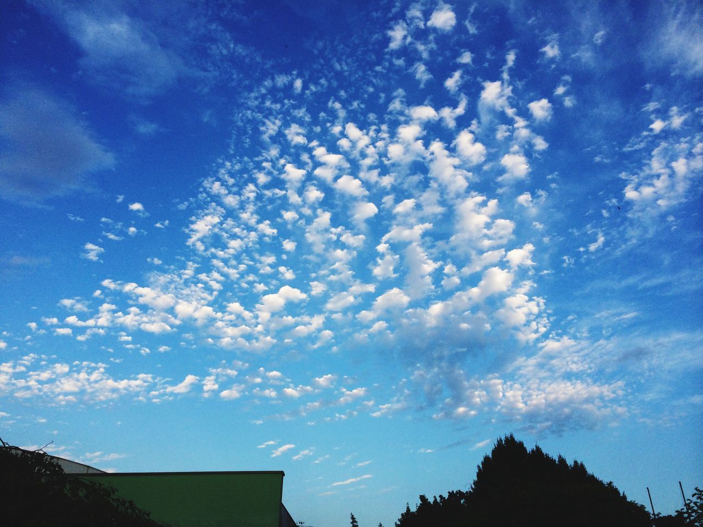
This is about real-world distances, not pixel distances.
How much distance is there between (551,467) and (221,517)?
44.1 m

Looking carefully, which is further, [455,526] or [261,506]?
[455,526]

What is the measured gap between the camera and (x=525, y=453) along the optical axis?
2024 inches

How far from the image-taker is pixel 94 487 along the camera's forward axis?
15.4 ft

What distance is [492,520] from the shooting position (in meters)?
26.8

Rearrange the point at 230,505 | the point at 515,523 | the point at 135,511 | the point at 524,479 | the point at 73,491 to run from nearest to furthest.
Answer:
1. the point at 73,491
2. the point at 135,511
3. the point at 230,505
4. the point at 515,523
5. the point at 524,479

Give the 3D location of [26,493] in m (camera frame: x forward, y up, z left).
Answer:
(3.91, -2.02, 2.84)

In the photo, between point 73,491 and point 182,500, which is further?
point 182,500

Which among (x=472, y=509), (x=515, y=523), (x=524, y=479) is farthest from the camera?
(x=524, y=479)

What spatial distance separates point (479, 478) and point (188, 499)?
1717 inches

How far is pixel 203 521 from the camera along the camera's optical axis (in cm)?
1762

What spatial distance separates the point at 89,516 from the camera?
14.1ft

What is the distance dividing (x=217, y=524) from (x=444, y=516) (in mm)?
37406

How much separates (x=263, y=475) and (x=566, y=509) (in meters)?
18.0

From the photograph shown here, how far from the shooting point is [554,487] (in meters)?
27.6

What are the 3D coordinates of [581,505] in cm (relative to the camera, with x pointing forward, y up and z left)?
(2533, -1373, -1307)

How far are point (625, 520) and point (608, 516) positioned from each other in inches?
30.6

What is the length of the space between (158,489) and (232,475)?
3.16m

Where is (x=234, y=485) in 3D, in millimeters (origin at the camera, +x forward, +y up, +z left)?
(18109, -9014, 4758)

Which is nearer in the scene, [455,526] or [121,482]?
[121,482]

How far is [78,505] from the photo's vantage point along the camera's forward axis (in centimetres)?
434

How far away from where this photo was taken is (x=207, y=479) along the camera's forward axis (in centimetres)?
1828

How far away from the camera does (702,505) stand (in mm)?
16672
